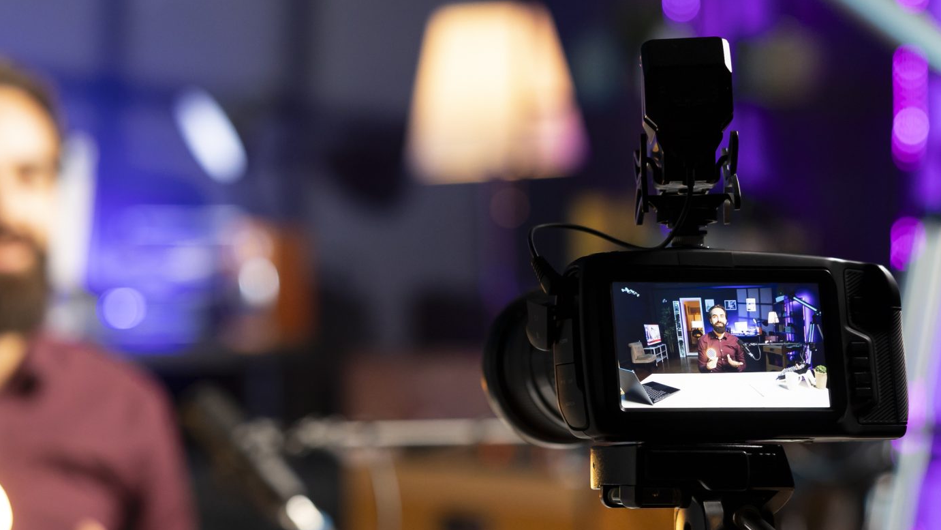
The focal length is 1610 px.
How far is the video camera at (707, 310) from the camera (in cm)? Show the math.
Endpoints: (483, 350), (904, 350)
Real span ≈ 20.6 cm
Span in the image = 904 - 483 = 421 px
Distance from the camera = focal length × real span / span in the image = 1610 × 20.6 / 421 = 78.8 cm
